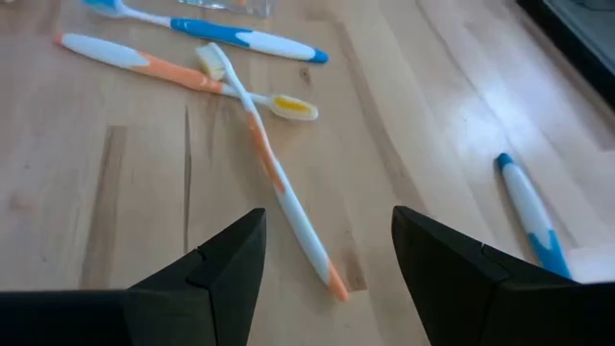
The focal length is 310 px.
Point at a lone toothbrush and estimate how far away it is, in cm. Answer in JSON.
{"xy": [528, 211], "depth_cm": 19.1}
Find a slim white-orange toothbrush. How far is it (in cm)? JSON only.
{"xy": [274, 173], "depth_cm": 18.2}
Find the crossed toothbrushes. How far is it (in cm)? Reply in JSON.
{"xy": [264, 144], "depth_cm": 19.1}
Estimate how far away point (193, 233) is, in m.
0.157
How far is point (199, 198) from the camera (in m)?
0.167
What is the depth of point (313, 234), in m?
0.164
